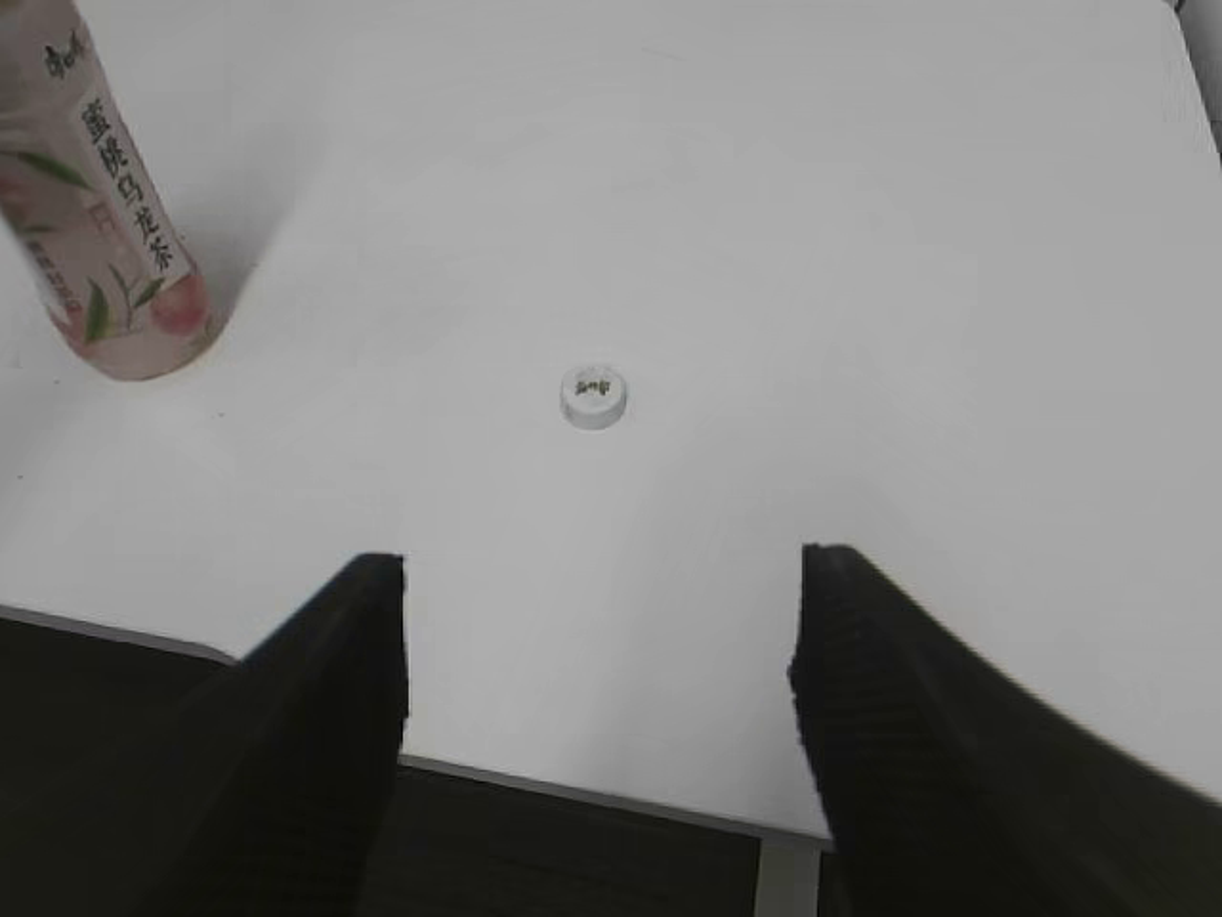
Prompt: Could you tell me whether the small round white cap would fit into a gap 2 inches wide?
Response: Yes

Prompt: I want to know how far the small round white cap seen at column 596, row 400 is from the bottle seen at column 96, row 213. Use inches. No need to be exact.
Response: 8 inches

